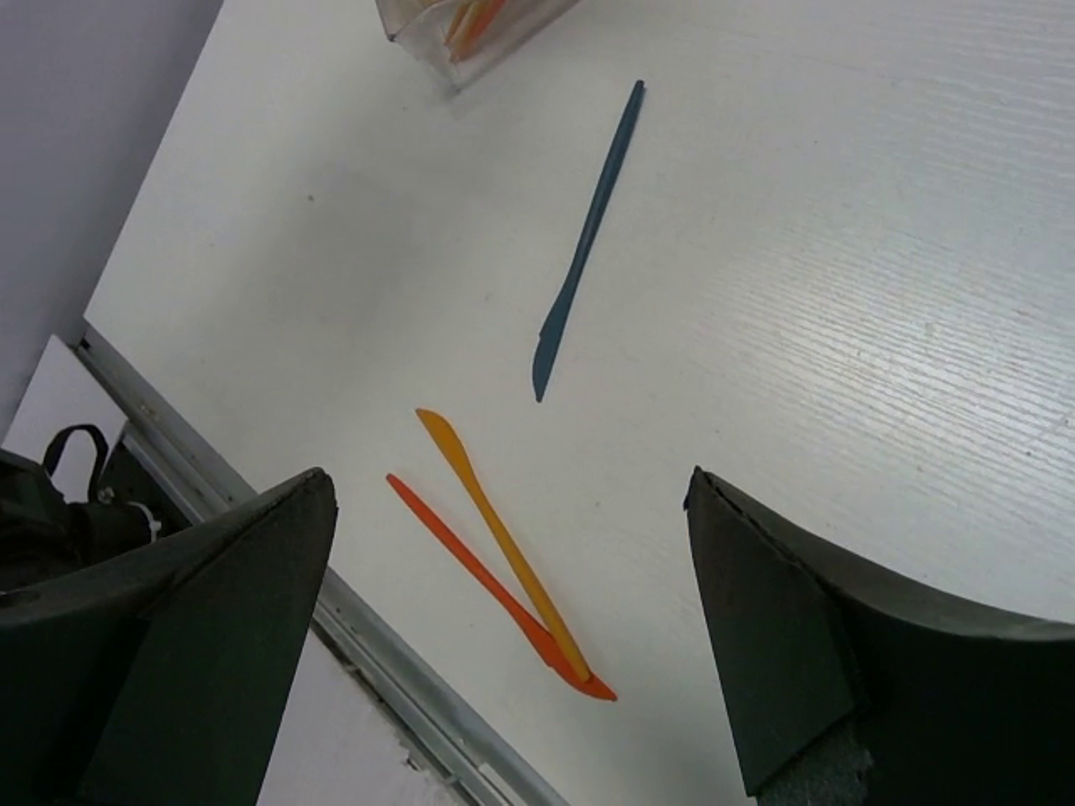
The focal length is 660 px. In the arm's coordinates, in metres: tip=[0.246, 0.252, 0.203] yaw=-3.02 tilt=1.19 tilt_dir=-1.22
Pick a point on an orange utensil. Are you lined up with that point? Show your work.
Orange utensil: at (540, 637)
Spot straight below the gripper: (726, 532)
Offset right in the image ~ -0.101 m
Offset up in the image ~ -0.052 m
Image right, in the arm's axes = (cos(yaw), sin(yaw)) = (cos(-3.02), sin(-3.02)) = (-0.993, -0.121)
Image up, in the arm's axes = (-sin(yaw), cos(yaw)) = (0.121, -0.993)
Move = offset right * image right + offset up * image up = -0.101 * (-0.993, -0.121) + (-0.052) * (0.121, -0.993) = (0.094, 0.064) m
Goal = tip + move = (0.246, 0.252) + (0.094, 0.064) = (0.340, 0.316) m
Distance to move = sqrt(0.094**2 + 0.064**2) = 0.114 m
Lined up (within 0.02 m)? 0.114 >= 0.02, so no
